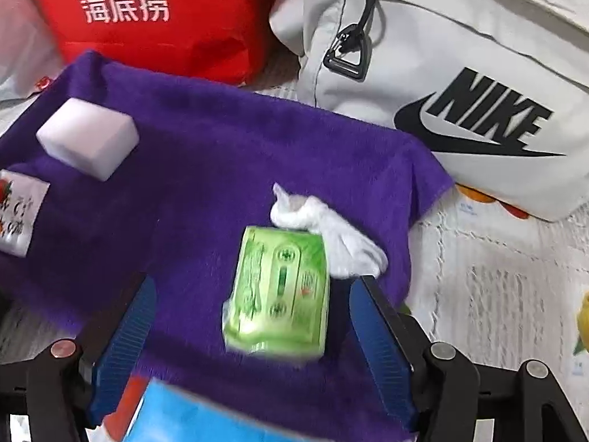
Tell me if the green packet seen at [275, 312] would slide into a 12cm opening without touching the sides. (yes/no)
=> yes
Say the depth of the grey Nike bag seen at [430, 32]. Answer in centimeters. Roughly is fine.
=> Roughly 19cm from the viewpoint.
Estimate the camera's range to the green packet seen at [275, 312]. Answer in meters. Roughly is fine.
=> It's 0.18m away.
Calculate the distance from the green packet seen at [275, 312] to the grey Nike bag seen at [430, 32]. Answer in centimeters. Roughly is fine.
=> Around 20cm.
